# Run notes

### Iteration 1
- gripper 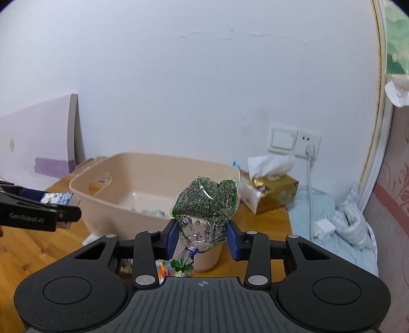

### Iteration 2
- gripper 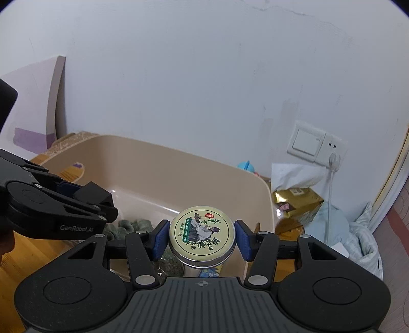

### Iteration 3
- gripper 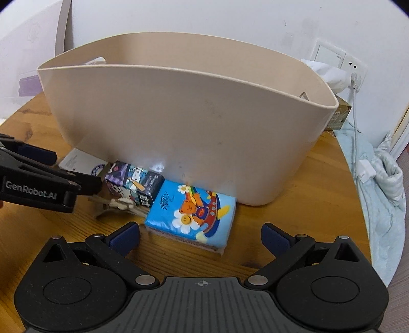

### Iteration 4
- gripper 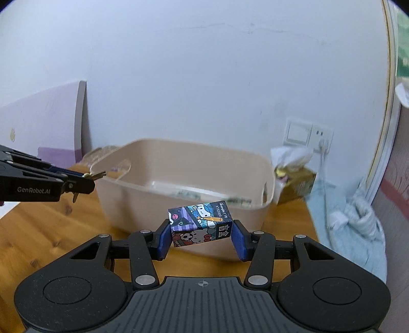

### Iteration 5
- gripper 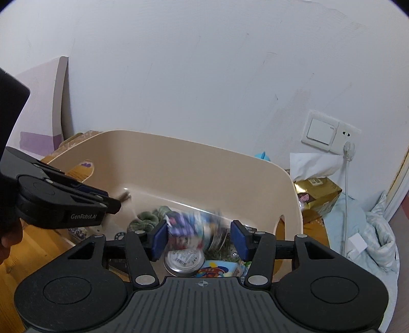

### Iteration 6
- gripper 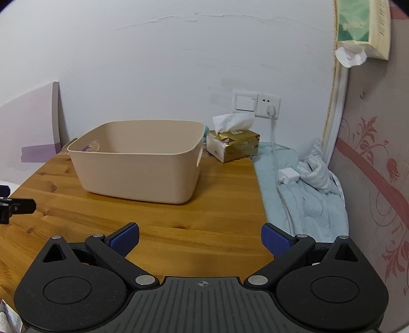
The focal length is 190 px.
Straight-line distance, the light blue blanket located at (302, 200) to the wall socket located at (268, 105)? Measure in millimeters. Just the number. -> 361
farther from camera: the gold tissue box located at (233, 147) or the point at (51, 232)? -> gold tissue box located at (233, 147)
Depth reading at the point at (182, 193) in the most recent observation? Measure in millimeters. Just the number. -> 356
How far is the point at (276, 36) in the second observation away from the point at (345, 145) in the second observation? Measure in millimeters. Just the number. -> 337
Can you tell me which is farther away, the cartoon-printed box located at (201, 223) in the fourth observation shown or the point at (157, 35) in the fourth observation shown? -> point at (157, 35) in the fourth observation shown
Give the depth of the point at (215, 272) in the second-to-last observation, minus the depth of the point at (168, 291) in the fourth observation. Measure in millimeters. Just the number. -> 141
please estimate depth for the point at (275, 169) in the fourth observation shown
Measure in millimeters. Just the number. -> 436
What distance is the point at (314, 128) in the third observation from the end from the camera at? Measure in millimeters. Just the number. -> 529
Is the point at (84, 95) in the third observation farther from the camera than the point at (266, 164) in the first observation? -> No
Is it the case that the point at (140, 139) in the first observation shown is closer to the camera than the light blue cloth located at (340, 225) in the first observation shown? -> No
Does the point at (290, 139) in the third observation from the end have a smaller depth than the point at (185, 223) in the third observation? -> No
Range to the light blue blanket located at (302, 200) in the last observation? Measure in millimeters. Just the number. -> 496
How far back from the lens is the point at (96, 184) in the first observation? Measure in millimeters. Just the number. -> 525
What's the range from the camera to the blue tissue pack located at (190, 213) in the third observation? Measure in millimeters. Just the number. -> 146
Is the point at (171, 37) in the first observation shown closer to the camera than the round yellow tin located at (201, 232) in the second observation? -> No
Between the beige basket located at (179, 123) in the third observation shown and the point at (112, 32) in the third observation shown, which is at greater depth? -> point at (112, 32) in the third observation shown
